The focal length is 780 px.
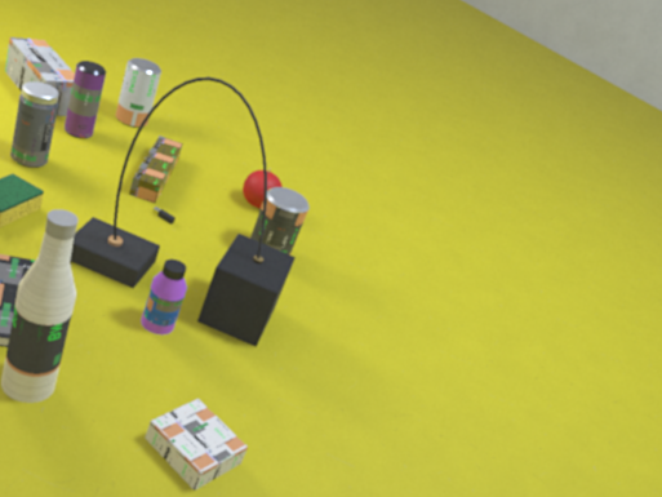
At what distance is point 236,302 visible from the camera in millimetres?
1058

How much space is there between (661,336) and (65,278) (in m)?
1.236

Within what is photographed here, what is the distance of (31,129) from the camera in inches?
48.25

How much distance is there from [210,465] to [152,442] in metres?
0.078

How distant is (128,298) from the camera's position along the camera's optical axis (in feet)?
3.518

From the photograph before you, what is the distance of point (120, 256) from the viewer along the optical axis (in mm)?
1092

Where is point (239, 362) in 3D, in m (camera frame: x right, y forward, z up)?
(-0.125, 1.046, -0.154)

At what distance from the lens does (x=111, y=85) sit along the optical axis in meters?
1.667

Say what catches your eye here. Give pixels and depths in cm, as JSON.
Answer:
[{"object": "box", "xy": [195, 443], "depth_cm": 85.3}, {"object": "sponge", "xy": [4, 200], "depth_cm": 110.2}, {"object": "can", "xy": [84, 100], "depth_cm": 137.2}]

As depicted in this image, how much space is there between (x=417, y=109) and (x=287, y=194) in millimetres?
1123

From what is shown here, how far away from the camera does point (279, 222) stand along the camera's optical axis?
48.99 inches

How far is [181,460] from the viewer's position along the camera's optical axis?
838mm

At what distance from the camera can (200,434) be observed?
868mm

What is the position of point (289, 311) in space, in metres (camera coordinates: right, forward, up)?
(-0.064, 1.191, -0.097)

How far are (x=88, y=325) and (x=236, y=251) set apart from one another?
0.229 metres
